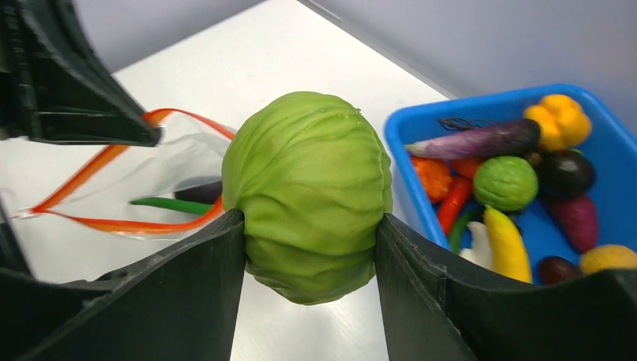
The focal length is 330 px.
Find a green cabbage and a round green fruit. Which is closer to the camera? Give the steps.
Green cabbage: at (306, 189), depth ≈ 11.6 cm
Round green fruit: at (505, 183), depth ≈ 38.4 cm
Depths: 11.6 < 38.4
Answer: green cabbage
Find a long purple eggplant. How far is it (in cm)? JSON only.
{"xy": [481, 138], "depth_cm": 40.4}
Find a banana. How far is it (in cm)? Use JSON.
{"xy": [507, 242], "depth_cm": 38.5}
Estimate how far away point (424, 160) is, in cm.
45.3
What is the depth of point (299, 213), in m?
0.117
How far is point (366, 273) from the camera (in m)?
0.136
